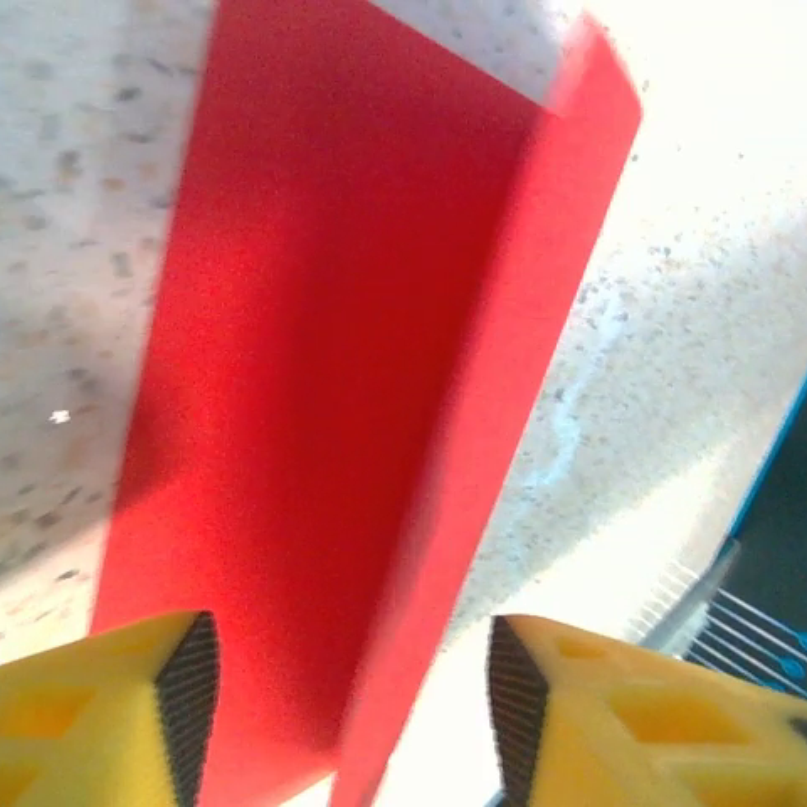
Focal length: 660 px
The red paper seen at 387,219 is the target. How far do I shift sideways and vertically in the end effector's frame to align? Shift 6 mm to the right and 49 mm up.
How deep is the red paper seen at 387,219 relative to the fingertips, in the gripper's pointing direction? The red paper seen at 387,219: 50 mm.
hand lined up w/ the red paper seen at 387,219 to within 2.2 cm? no
